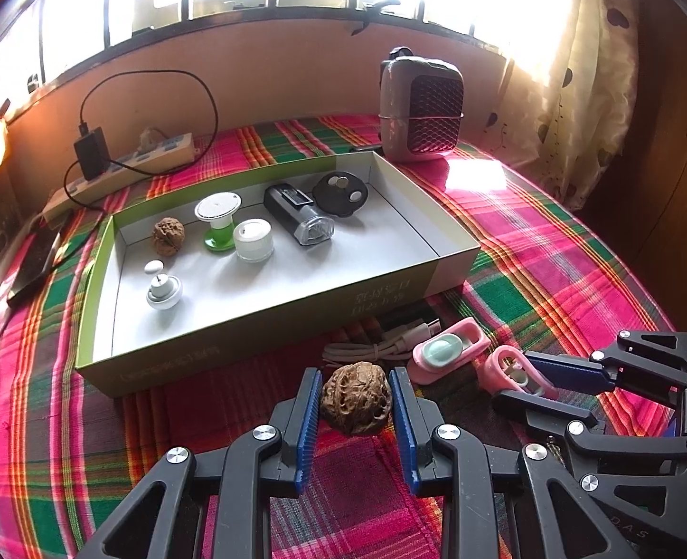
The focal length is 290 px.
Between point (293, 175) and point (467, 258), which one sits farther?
point (293, 175)

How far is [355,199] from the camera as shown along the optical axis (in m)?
0.228

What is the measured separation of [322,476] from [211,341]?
0.259 feet

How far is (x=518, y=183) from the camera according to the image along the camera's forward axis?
336mm

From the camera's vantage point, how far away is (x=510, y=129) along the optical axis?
1.866ft

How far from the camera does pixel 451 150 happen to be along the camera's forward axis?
0.338 meters

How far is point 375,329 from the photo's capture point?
0.163 meters

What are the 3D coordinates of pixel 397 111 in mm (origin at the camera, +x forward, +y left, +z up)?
(274, -55, 181)

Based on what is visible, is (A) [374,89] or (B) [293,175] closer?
(B) [293,175]

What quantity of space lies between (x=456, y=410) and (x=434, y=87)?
0.311 metres

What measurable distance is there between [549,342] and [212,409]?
20.9 centimetres

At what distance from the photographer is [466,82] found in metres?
0.504

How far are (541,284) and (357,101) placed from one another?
0.456m

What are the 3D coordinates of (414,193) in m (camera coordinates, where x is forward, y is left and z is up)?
(0.216, -0.054, 0.067)

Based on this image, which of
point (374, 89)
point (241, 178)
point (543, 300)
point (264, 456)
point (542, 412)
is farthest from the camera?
point (374, 89)

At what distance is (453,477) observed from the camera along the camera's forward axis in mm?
57

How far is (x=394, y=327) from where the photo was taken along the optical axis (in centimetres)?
16.5
